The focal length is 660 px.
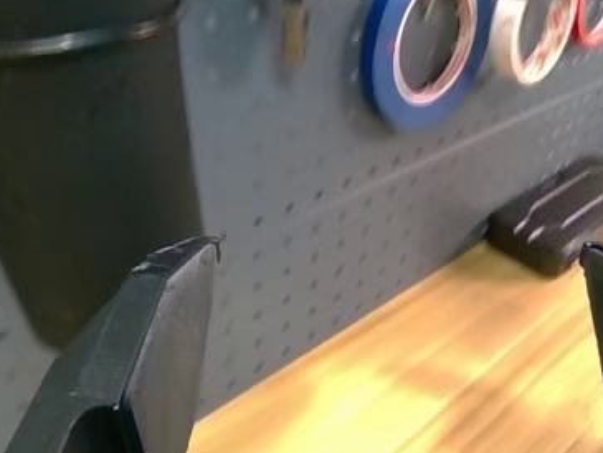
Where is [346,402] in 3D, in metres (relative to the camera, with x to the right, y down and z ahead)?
(0.031, 0.120, 0.447)

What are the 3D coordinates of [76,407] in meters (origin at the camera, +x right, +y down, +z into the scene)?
(-0.027, 0.022, 0.082)

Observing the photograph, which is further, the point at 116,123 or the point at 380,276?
the point at 380,276

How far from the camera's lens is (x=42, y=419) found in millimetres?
81

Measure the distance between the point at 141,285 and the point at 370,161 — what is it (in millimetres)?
343

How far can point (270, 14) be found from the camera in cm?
33.0

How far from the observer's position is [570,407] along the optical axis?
441 mm

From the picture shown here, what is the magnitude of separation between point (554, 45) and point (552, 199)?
0.181 meters

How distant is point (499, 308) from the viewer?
1.738 feet

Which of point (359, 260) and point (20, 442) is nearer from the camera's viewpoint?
point (20, 442)

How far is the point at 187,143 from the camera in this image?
208mm

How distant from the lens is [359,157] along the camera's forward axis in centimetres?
42.7

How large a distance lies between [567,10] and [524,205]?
0.191m

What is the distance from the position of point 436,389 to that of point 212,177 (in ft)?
0.743

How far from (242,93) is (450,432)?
25.6 centimetres

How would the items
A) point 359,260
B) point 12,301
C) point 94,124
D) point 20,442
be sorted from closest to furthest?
point 20,442, point 94,124, point 12,301, point 359,260

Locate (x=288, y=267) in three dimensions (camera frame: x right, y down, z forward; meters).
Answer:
(-0.008, 0.026, 0.427)

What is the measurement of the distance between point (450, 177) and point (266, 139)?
204mm

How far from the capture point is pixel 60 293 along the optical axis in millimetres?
204

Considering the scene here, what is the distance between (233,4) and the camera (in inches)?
12.33

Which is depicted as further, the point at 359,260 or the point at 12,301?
the point at 359,260

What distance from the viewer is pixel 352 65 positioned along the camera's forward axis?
38.5 centimetres

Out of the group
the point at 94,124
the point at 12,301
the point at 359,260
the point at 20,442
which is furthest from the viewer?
the point at 359,260
